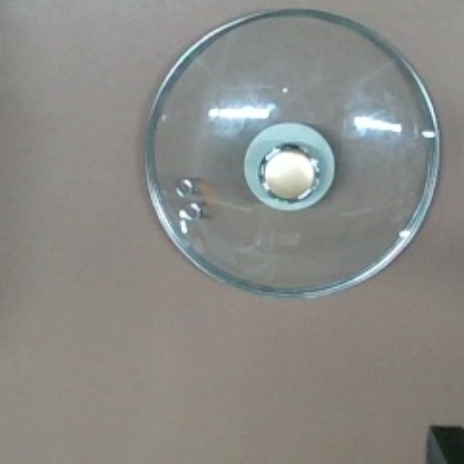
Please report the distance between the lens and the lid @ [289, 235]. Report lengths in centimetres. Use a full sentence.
The lid @ [289, 235] sits 62.8 centimetres from the camera.
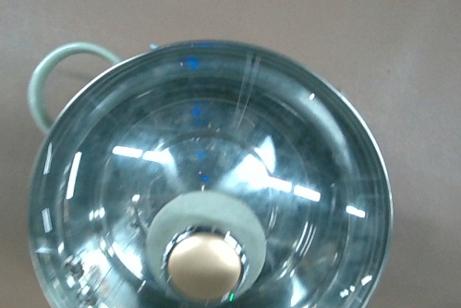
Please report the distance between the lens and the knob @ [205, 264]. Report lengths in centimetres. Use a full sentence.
The knob @ [205, 264] sits 18.0 centimetres from the camera.
